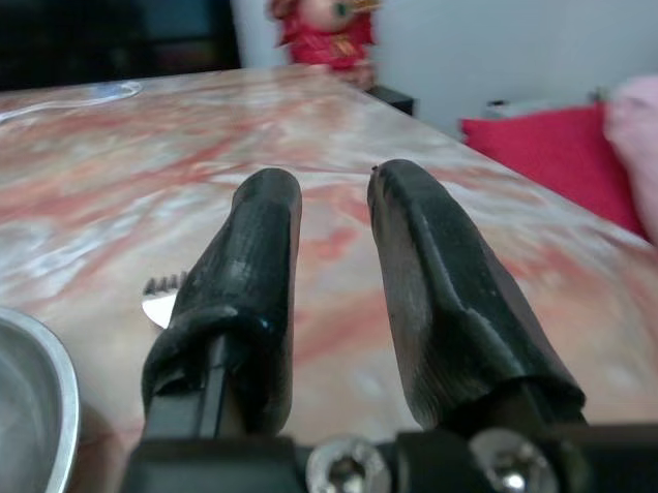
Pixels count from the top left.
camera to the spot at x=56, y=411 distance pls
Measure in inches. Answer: 5.6 inches
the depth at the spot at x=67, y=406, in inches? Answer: 5.6 inches
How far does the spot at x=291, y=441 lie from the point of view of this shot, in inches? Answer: 2.3 inches
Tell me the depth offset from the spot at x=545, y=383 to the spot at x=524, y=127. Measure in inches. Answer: 30.1 inches
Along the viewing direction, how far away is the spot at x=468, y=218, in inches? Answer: 3.0 inches
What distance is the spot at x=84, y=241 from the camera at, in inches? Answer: 12.1 inches
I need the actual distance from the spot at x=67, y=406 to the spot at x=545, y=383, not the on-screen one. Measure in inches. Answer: 5.9 inches
